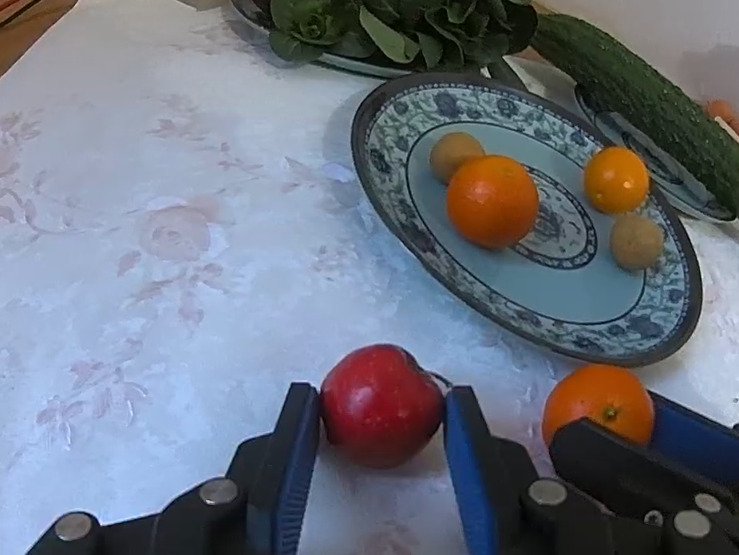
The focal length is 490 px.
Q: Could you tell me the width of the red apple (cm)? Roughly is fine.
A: 3
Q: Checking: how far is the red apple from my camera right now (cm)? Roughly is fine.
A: 11
